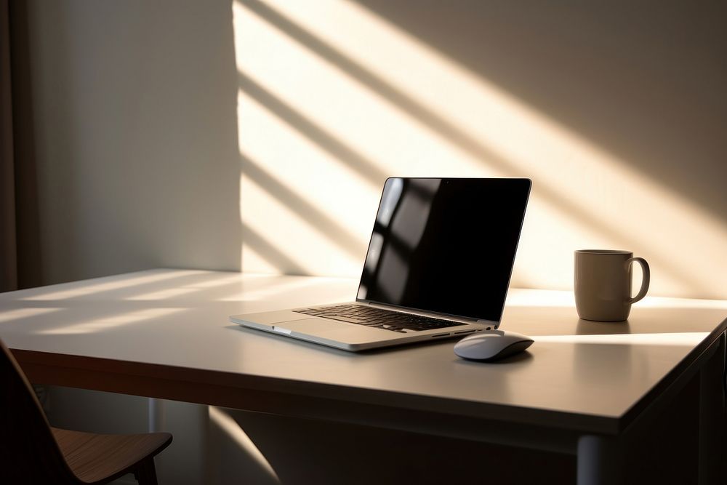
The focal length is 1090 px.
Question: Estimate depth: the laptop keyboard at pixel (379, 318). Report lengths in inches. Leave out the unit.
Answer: 60

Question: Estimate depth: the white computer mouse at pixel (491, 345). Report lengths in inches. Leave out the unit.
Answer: 51

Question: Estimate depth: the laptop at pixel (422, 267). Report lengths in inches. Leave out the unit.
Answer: 62

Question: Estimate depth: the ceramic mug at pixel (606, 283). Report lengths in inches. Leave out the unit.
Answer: 60

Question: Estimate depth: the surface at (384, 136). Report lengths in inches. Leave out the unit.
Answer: 77

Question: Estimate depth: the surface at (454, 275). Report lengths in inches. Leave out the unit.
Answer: 60

